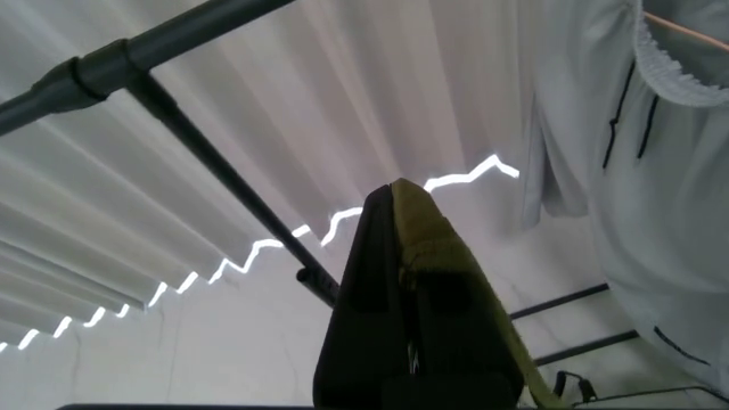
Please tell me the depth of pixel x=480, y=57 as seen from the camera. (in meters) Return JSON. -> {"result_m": 1.067}
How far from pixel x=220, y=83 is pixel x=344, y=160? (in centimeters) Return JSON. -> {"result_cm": 47.8}
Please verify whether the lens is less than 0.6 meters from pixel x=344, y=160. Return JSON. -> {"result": false}
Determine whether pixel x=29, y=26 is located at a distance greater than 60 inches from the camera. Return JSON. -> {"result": false}
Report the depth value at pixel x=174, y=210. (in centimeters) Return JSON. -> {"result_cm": 126.5}
